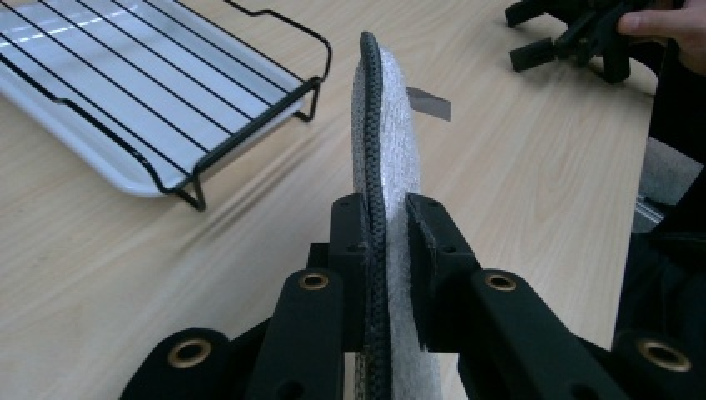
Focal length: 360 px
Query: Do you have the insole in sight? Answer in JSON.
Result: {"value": true}
